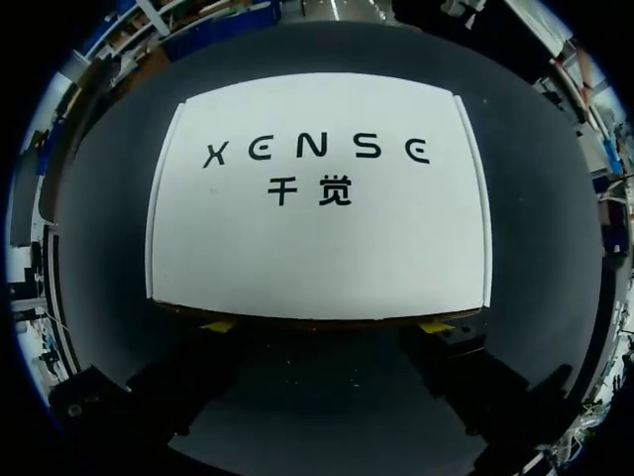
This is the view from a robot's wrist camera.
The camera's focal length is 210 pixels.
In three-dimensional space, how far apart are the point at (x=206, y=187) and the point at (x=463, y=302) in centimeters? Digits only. 14.7
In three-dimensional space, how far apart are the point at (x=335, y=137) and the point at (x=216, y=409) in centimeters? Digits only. 24.0
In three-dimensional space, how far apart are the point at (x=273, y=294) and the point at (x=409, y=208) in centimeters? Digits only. 7.5
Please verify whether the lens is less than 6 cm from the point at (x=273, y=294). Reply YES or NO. NO.
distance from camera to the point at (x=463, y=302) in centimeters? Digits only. 8.7
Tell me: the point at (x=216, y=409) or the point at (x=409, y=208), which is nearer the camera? point at (x=409, y=208)
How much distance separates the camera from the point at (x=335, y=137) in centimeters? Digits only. 9.7
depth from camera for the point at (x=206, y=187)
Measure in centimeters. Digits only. 9.6
